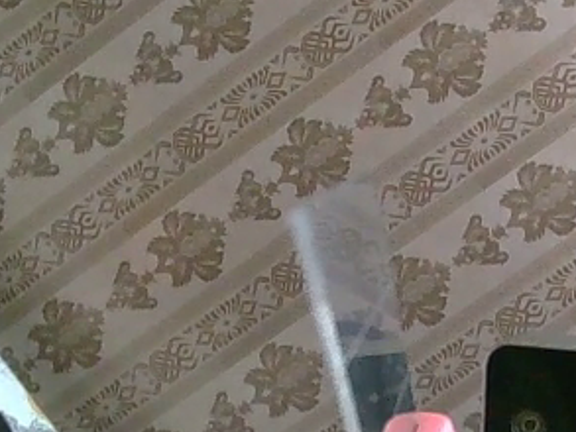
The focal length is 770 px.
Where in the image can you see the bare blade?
(354, 303)

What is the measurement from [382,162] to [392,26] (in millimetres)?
112

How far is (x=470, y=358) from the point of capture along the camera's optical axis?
0.64 m

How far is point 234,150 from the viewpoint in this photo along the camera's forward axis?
66.6cm

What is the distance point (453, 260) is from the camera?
25.13 inches

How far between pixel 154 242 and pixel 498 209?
0.971 feet

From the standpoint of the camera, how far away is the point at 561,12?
0.60 meters

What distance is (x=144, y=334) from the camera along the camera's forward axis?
693 millimetres

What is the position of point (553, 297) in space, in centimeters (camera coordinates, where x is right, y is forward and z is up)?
(22.5, 62.4, -6.9)

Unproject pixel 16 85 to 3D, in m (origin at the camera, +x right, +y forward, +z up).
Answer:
(-0.226, 0.697, 0.110)

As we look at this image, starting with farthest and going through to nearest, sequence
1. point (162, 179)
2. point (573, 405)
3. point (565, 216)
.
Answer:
point (162, 179) → point (565, 216) → point (573, 405)

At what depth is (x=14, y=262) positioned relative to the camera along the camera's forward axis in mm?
711

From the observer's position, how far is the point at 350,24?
0.64 metres

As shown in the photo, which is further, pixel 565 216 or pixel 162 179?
pixel 162 179

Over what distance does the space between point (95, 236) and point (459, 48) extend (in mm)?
350

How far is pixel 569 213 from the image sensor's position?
24.28 inches

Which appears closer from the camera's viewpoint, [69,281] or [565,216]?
[565,216]

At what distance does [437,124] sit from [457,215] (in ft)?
0.25
